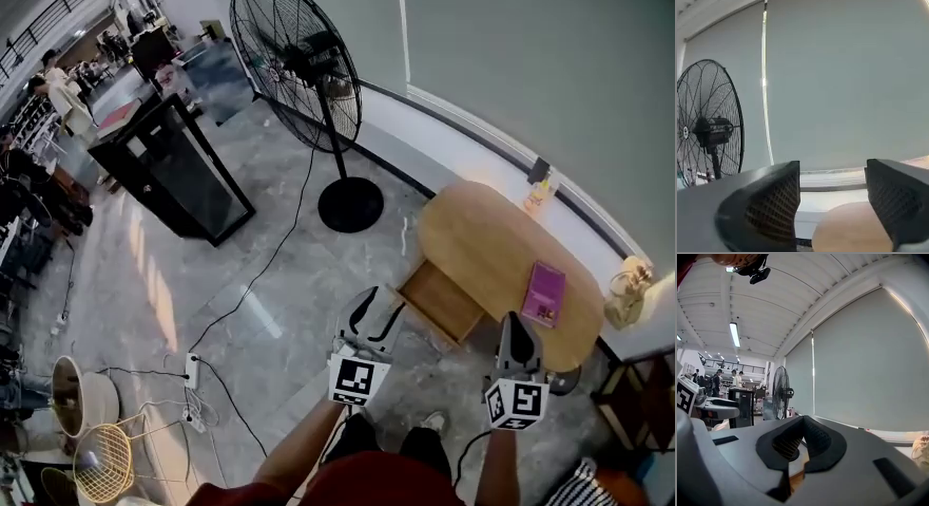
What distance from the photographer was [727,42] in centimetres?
155.4

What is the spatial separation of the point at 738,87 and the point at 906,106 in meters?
1.620

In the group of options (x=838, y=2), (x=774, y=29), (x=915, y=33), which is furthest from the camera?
(x=774, y=29)

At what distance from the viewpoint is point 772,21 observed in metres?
1.311

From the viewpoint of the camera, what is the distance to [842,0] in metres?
1.022

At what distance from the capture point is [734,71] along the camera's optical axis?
1.507m

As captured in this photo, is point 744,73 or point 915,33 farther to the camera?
point 744,73

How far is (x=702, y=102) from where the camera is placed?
76.8 centimetres

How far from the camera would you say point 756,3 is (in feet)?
4.563

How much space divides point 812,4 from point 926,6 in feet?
3.847

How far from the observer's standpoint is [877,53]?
3.177ft

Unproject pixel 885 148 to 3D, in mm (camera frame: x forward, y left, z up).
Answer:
(1015, -627, -202)

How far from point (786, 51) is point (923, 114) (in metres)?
1.335

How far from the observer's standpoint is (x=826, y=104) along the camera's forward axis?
115.6 cm

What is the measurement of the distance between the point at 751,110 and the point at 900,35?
1.564 m

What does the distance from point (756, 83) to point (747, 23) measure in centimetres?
80.5

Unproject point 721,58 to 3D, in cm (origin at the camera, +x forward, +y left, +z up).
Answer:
(159.4, 104.8, 77.7)

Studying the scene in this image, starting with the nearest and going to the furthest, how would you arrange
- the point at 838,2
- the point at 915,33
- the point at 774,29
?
the point at 915,33 → the point at 838,2 → the point at 774,29

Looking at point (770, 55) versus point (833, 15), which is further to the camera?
point (770, 55)

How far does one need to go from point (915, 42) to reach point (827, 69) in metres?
0.816

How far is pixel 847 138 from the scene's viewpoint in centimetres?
111.5

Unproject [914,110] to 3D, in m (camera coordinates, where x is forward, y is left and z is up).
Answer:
(0.908, -0.853, 0.083)
